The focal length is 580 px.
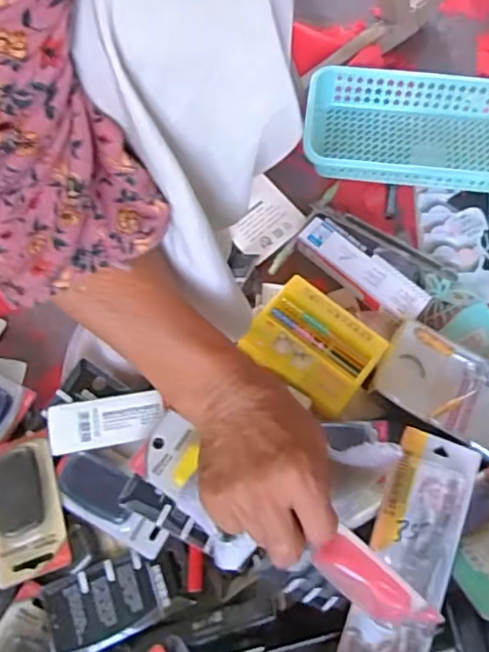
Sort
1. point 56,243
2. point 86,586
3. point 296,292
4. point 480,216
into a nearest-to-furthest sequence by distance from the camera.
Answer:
point 56,243 < point 86,586 < point 296,292 < point 480,216

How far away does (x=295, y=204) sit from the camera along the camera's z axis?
0.621m

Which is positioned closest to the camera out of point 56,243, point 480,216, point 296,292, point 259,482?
point 56,243

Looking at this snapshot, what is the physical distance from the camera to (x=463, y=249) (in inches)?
23.51

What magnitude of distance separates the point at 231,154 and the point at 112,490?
0.307 metres

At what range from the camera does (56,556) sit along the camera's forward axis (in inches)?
19.01

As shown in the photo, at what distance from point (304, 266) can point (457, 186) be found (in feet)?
0.628

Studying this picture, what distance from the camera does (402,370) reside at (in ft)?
1.811

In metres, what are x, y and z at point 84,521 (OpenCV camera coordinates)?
(-0.128, 0.157, 0.495)

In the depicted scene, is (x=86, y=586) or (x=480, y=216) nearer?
(x=86, y=586)

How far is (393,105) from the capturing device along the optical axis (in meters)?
0.641

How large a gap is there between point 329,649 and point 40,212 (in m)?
0.389

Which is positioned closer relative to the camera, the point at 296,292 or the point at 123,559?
the point at 123,559

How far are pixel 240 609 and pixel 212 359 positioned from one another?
21.4cm

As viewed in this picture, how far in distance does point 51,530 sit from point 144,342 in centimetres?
23.2

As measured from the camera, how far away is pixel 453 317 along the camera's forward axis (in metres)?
0.562

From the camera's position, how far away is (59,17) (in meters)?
0.199

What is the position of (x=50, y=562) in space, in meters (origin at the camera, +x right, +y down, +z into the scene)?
(-0.150, 0.184, 0.482)

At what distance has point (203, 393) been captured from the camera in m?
0.359

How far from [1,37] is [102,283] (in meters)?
0.149

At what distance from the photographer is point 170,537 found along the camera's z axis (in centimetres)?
48.5

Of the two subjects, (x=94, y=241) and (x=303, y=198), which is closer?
(x=94, y=241)

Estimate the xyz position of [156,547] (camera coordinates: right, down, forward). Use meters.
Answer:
(-0.068, 0.176, 0.485)
